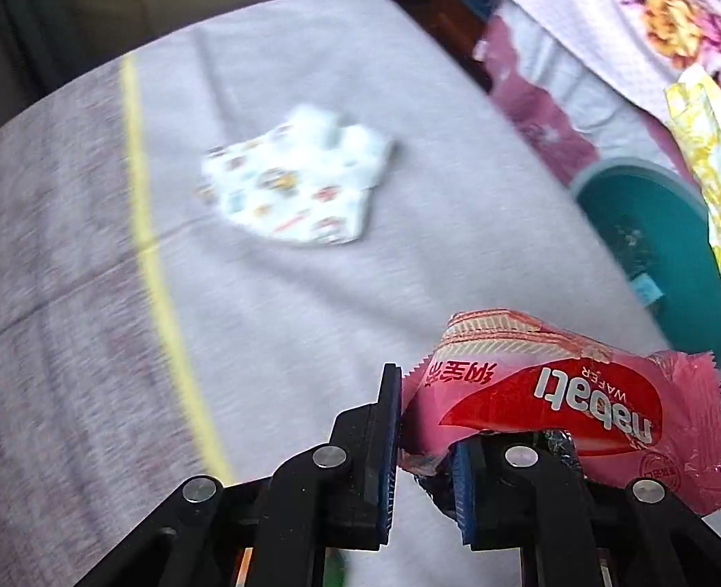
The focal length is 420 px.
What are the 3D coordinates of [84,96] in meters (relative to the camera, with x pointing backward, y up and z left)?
(-0.275, 0.162, 0.247)

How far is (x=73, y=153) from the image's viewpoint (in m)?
0.253

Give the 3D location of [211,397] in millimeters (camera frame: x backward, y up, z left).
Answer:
(-195, -51, 75)

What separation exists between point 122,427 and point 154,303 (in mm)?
69

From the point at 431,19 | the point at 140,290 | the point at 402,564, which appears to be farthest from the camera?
the point at 431,19

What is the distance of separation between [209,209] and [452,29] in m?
0.821

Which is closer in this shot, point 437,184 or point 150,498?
point 150,498

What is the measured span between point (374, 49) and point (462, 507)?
0.324 m

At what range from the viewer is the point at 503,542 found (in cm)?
6.4

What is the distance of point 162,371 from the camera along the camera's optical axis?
0.651 feet

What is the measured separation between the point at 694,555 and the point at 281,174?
0.243 m

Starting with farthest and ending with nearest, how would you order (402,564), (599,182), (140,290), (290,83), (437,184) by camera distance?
1. (599,182)
2. (290,83)
3. (437,184)
4. (140,290)
5. (402,564)

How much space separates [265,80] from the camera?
277 mm

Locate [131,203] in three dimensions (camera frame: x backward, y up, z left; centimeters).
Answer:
(-23.4, 5.4, 14.8)

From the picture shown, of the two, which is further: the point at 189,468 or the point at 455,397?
the point at 189,468

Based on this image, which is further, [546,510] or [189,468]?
[189,468]

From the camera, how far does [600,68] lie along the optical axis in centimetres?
41.0

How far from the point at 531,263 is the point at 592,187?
186 millimetres

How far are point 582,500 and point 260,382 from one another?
16.3 centimetres

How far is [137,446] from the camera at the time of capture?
0.183m

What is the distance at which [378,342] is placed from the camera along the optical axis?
0.676 ft

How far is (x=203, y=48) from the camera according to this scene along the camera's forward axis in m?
0.292

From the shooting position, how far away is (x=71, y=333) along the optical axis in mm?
203
